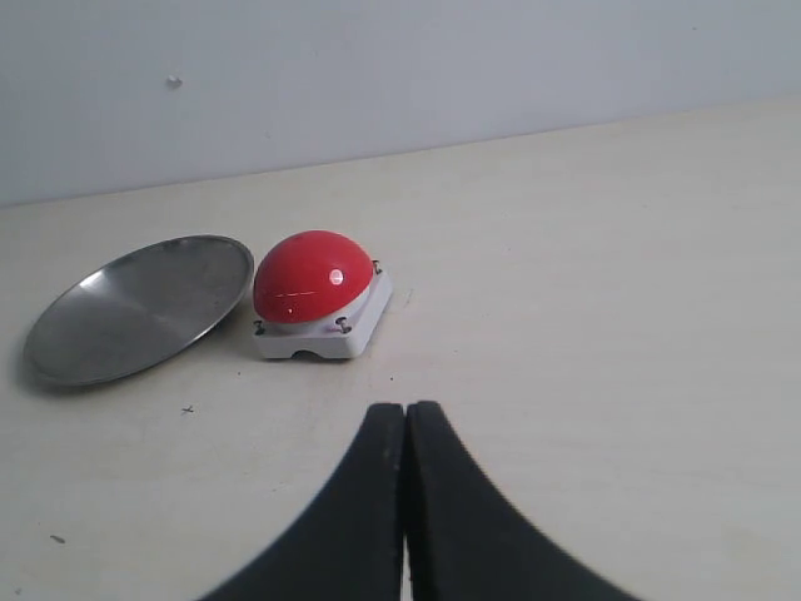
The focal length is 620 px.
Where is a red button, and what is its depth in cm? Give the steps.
Pixel: (318, 269)
Opposite edges: (255, 276), (372, 276)
Apparent size = 372 - 255 = 117 px
Physical size ≈ 8.6 cm
Depth = focal length × physical size / apparent size = 620 × 8.6 / 117 = 45.6 cm
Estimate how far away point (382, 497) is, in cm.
8.3
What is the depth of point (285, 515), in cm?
34.8
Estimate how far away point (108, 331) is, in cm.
55.6
